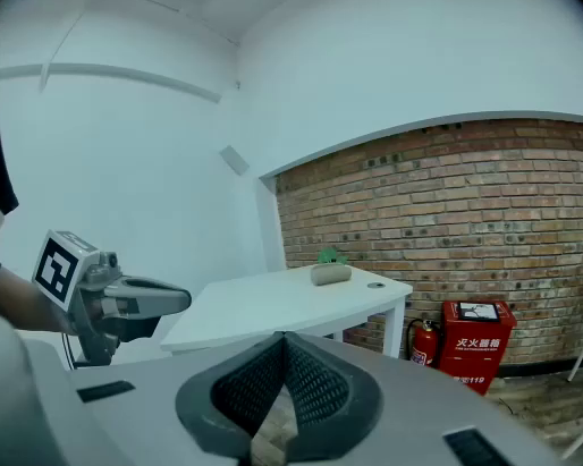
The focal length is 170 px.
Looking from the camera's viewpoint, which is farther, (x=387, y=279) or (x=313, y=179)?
(x=313, y=179)

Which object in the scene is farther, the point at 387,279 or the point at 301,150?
the point at 301,150

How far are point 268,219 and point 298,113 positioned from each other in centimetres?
75.8

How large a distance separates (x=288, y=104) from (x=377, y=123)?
23.74 inches

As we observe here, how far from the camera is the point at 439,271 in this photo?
2.424 feet

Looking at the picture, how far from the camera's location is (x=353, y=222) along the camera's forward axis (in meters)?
1.02

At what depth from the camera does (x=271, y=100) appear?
1094 mm

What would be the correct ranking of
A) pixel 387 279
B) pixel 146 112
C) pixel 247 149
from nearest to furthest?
1. pixel 387 279
2. pixel 146 112
3. pixel 247 149

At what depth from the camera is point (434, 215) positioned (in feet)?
2.45

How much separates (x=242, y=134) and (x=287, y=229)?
0.83 meters

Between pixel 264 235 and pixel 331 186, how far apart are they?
1.894 ft

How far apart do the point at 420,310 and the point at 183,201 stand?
1.50 metres

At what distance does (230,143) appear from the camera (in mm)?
1125

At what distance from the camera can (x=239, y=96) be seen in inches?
48.12

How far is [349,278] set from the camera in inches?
26.96

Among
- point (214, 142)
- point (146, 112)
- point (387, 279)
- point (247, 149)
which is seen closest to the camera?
point (387, 279)

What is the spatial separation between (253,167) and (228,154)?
20.3 centimetres

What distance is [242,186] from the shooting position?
1233 millimetres

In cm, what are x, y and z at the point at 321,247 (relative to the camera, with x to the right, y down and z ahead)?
(20.7, 10.0, 116.2)

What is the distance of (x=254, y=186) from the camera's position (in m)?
1.20

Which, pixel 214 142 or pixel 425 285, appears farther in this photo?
pixel 214 142

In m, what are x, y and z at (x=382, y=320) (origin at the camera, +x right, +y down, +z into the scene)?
(0.588, 0.544, 0.940)

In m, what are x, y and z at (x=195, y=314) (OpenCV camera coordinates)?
(-0.344, 0.290, 0.520)
